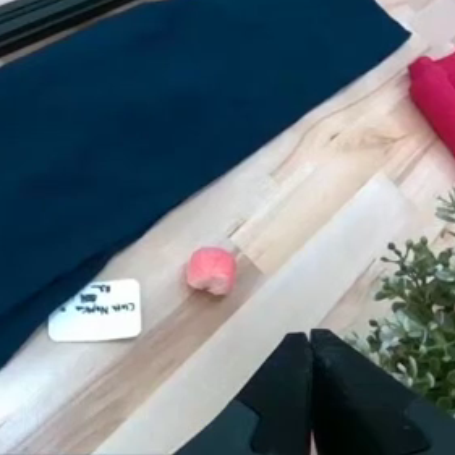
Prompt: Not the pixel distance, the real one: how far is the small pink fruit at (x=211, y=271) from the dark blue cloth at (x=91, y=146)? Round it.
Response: about 11 centimeters

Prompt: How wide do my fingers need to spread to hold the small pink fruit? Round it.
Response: about 3 centimeters

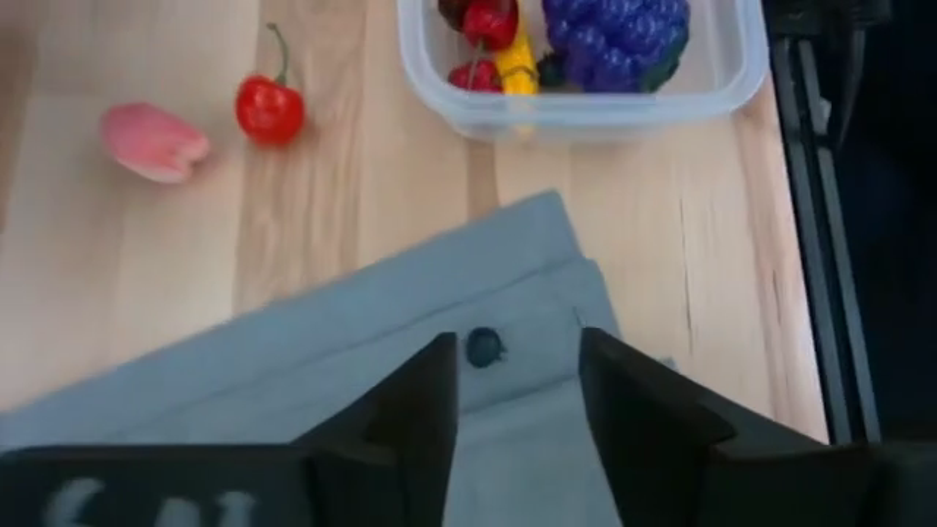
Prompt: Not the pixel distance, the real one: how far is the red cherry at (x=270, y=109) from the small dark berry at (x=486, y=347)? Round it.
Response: about 12 centimeters

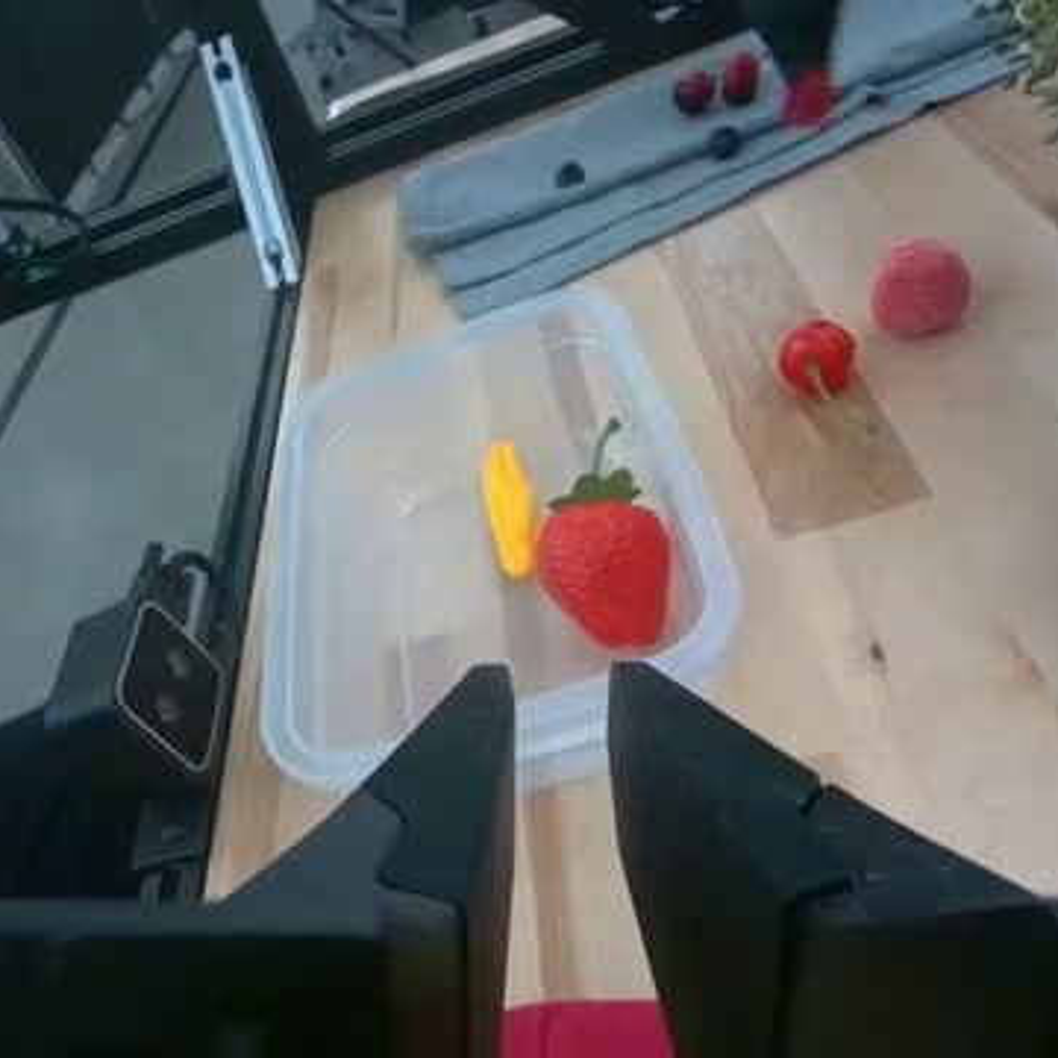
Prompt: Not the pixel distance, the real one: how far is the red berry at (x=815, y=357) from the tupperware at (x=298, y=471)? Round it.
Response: about 18 centimeters

